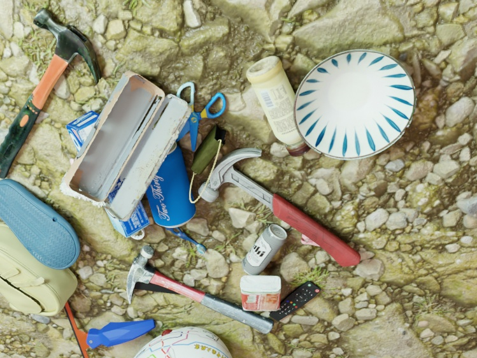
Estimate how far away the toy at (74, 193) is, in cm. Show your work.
Endpoints: (69, 159), (103, 207)
Physical size: about 10.7 cm
Size in pixels = sqrt((103 - 69)^2 + (207 - 159)^2) = 59 px
Focal length: about 580 px
Distance = focal length * physical size / size in pixels = 580 * 10.7 / 59 = 105.2 cm
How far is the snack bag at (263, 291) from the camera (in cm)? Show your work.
Endpoints: (241, 293), (280, 293)
Physical size: about 7.8 cm
Size in pixels = 280 - 241 = 39 px
Distance = focal length * physical size / size in pixels = 580 * 7.8 / 39 = 116.0 cm
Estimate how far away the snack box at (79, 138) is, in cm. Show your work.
Endpoints: (80, 116), (140, 239)
Physical size: about 24.1 cm
Size in pixels = sqrt((140 - 80)^2 + (239 - 116)^2) = 137 px
Distance = focal length * physical size / size in pixels = 580 * 24.1 / 137 = 102.0 cm
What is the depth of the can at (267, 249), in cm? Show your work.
Endpoints: (281, 226), (246, 272)
Physical size: about 11.0 cm
Size in pixels = sqrt((281 - 246)^2 + (272 - 226)^2) = 58 px
Distance = focal length * physical size / size in pixels = 580 * 11.0 / 58 = 110.0 cm
